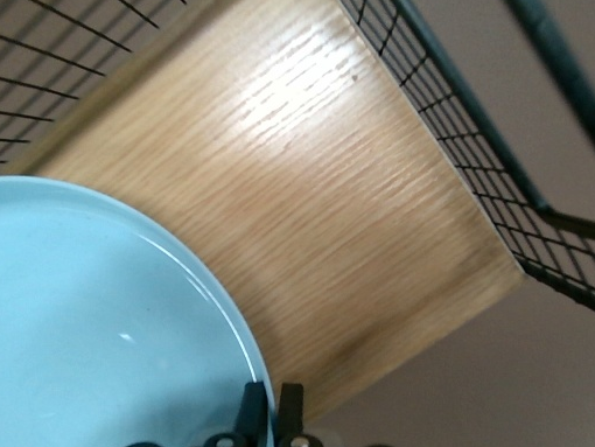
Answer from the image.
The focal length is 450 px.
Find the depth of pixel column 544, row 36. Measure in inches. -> It's roughly 2.8 inches from the lens.
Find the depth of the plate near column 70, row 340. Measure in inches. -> It's roughly 6.8 inches from the lens.
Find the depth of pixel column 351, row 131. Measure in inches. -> It's roughly 6.4 inches from the lens.
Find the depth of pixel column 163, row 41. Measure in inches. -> It's roughly 6.4 inches from the lens.
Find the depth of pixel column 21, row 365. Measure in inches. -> It's roughly 6.9 inches from the lens.
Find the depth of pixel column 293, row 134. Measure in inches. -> It's roughly 6.5 inches from the lens.
